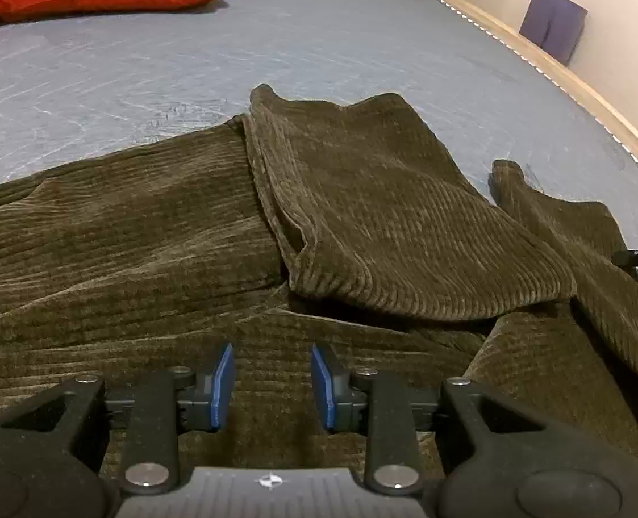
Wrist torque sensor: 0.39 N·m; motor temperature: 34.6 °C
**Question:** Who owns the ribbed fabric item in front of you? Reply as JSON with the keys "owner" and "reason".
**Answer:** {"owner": null, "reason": "The photo can't show who owns it."}

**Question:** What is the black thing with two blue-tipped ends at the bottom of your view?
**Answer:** It is my gripper, with its two fingers held apart.

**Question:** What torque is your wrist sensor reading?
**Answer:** My wrist torque sensor reads 0.39 N·m.

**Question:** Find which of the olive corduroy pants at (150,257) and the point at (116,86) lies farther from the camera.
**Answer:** the point at (116,86)

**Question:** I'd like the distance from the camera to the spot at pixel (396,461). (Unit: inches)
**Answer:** approx. 2.6 inches

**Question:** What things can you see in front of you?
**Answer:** I can see a brown corduroy garment on a grey surface, part of a red-orange object, a purple object by the wall, and my gripper.

